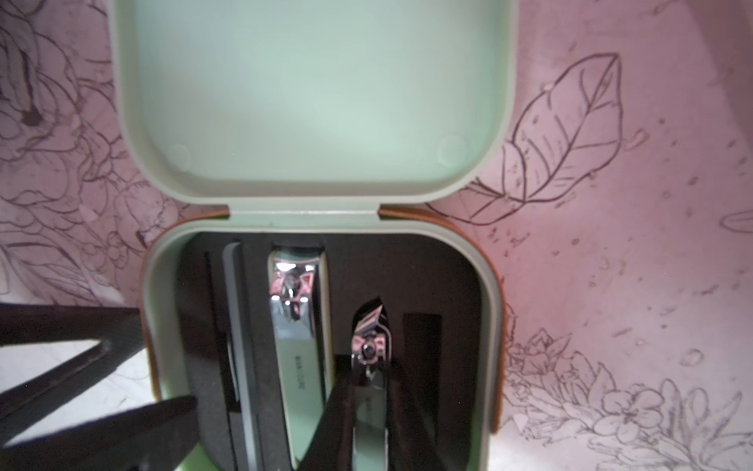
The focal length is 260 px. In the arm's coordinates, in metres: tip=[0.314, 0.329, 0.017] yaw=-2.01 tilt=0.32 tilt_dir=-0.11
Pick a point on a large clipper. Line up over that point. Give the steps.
Large clipper: at (297, 346)
Where the gripper would land: (372, 381)
Offset right in the picture ~ -0.023 m
Offset up in the picture ~ 0.018 m
Picture right, in the arm's axes = (cos(yaw), sin(yaw)) = (cos(-2.01), sin(-2.01)) = (-0.425, -0.905)
Picture up, in the arm's axes = (-sin(yaw), cos(yaw)) = (0.905, -0.425)
Move = offset right * picture right + offset up * picture up = -0.023 * (-0.425, -0.905) + 0.018 * (0.905, -0.425) = (0.026, 0.013) m
Target = tip + move = (0.314, 0.329) + (0.026, 0.013) = (0.340, 0.342) m
Length of the move = sqrt(0.026**2 + 0.013**2) = 0.029 m
Lined up before moving (within 0.02 m)? 0.029 >= 0.02, so no
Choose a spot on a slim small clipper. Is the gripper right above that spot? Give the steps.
Slim small clipper: at (369, 350)
Where the gripper would land: (372, 381)
Offset right in the picture ~ 0.000 m
Offset up in the picture ~ 0.017 m
Picture right, in the arm's axes = (cos(yaw), sin(yaw)) = (cos(-2.01), sin(-2.01)) = (-0.425, -0.905)
Picture up, in the arm's axes = (-sin(yaw), cos(yaw)) = (0.905, -0.425)
Move = offset right * picture right + offset up * picture up = 0.000 * (-0.425, -0.905) + 0.017 * (0.905, -0.425) = (0.015, -0.007) m
Target = tip + move = (0.314, 0.329) + (0.015, -0.007) = (0.329, 0.322) m
Length of the move = sqrt(0.015**2 + (-0.007)**2) = 0.017 m
Lined up (within 0.02 m)? 0.017 < 0.02, so yes
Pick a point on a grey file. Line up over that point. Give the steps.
Grey file: at (236, 325)
Where the gripper would land: (372, 381)
Offset right in the picture ~ -0.043 m
Offset up in the picture ~ 0.023 m
Picture right, in the arm's axes = (cos(yaw), sin(yaw)) = (cos(-2.01), sin(-2.01)) = (-0.425, -0.905)
Picture up, in the arm's axes = (-sin(yaw), cos(yaw)) = (0.905, -0.425)
Move = offset right * picture right + offset up * picture up = -0.043 * (-0.425, -0.905) + 0.023 * (0.905, -0.425) = (0.039, 0.029) m
Target = tip + move = (0.314, 0.329) + (0.039, 0.029) = (0.353, 0.358) m
Length of the move = sqrt(0.039**2 + 0.029**2) = 0.049 m
Lined up before moving (within 0.02 m)? 0.049 >= 0.02, so no
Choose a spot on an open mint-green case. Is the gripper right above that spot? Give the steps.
Open mint-green case: at (490, 326)
Where the gripper would land: (372, 381)
Offset right in the picture ~ 0.035 m
Offset up in the picture ~ 0.027 m
Picture right, in the arm's axes = (cos(yaw), sin(yaw)) = (cos(-2.01), sin(-2.01)) = (-0.425, -0.905)
Picture up, in the arm's axes = (-sin(yaw), cos(yaw)) = (0.905, -0.425)
Move = offset right * picture right + offset up * picture up = 0.035 * (-0.425, -0.905) + 0.027 * (0.905, -0.425) = (0.010, -0.043) m
Target = tip + move = (0.314, 0.329) + (0.010, -0.043) = (0.324, 0.286) m
Length of the move = sqrt(0.010**2 + (-0.043)**2) = 0.044 m
Lined up (within 0.02 m)? 0.044 >= 0.02, so no
